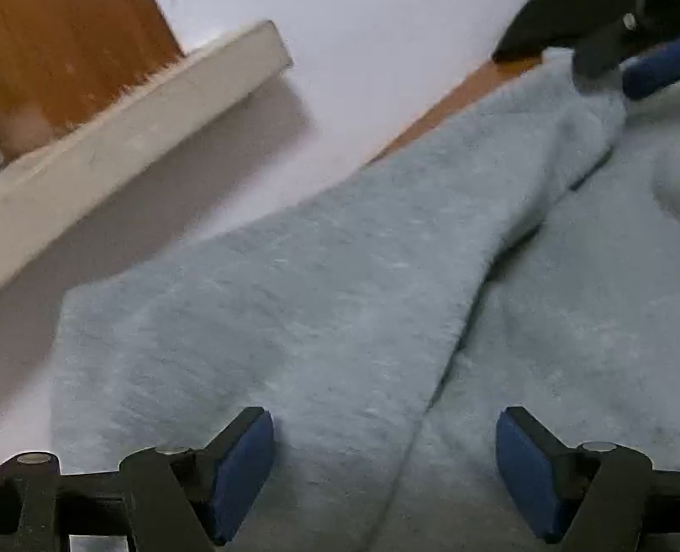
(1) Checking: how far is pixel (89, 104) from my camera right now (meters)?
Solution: Around 0.256 meters.
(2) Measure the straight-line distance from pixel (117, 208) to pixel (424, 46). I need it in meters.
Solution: 0.256 meters or so.
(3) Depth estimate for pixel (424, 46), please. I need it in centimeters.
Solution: It's about 42.9 centimeters away.
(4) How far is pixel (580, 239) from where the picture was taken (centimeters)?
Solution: 21.9 centimeters from the camera.
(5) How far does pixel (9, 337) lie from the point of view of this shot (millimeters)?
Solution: 248 millimeters.
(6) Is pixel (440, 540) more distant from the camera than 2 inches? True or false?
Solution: true
